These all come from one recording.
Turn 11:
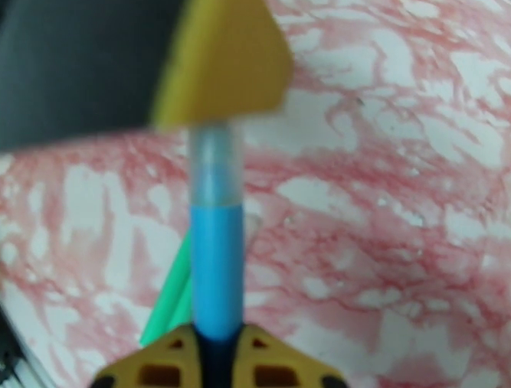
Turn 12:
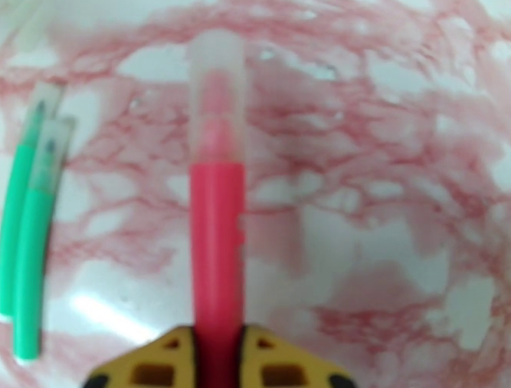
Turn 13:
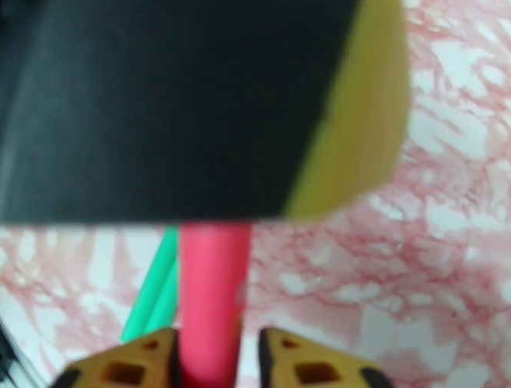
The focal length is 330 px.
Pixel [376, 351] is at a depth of 17.8 centimetres.
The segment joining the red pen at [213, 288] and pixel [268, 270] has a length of 15.2 centimetres.
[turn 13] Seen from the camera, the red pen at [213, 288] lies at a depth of 6.3 centimetres.
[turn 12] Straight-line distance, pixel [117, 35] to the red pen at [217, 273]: 14.6 centimetres.
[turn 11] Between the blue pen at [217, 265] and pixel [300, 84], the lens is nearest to the blue pen at [217, 265].
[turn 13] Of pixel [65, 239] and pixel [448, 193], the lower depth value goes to pixel [448, 193].
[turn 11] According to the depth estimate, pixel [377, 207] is 21.4 centimetres from the camera.
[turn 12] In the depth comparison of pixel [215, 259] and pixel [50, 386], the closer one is pixel [215, 259].
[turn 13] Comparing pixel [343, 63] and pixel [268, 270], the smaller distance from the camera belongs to pixel [343, 63].
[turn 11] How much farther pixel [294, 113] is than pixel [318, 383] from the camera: 19.6 centimetres.
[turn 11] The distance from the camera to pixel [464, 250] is 18.9 centimetres.
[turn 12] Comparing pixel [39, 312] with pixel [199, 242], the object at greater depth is pixel [39, 312].
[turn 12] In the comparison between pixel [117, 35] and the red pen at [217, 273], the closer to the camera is the red pen at [217, 273].
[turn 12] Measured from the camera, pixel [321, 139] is 14.2 centimetres away.
